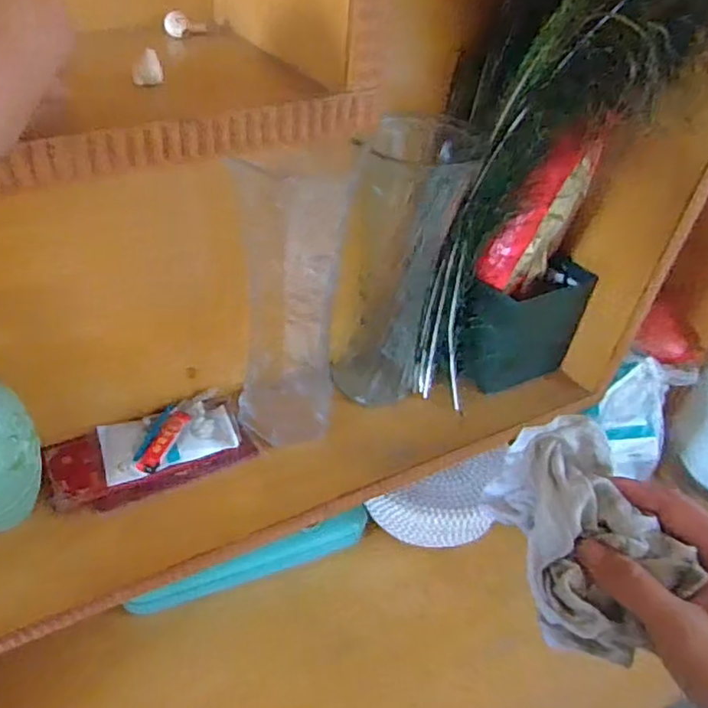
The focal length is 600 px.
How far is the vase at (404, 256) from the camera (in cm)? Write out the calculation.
Edge pixels: (433, 116), (351, 401)
Real size ≈ 30.7 cm
Size in pixels = sqrt((433 - 351)^2 + (401 - 116)^2) = 297 px
Depth = focal length * real size / size in pixels = 600 * 30.7 / 297 = 62.0 cm
